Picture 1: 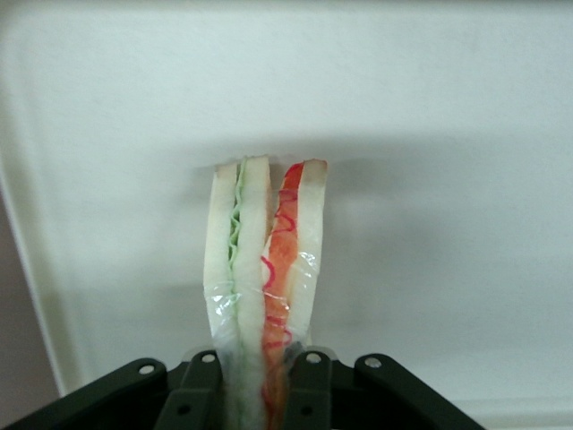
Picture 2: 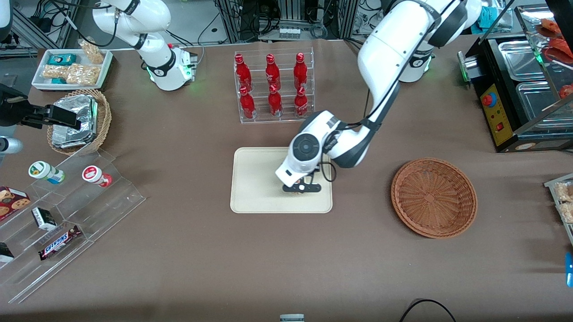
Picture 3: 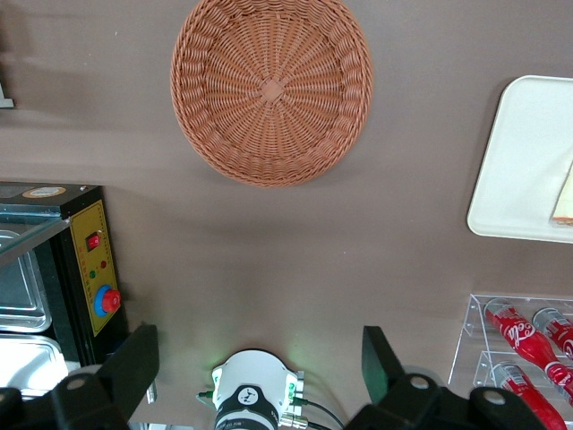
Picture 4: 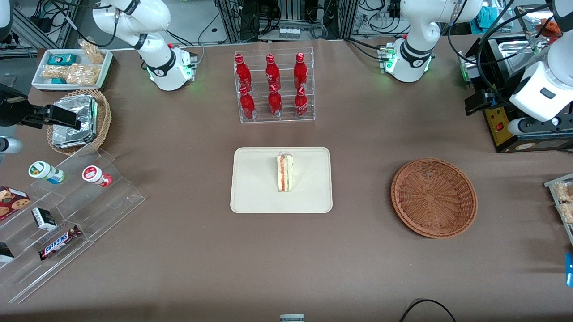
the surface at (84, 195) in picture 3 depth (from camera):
58.0 cm.
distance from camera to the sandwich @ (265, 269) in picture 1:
13.0 cm.
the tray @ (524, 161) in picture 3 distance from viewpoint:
57.7 cm.
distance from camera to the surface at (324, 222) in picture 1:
19.5 cm.
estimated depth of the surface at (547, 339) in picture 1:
22.9 cm.
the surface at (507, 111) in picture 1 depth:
18.2 cm.
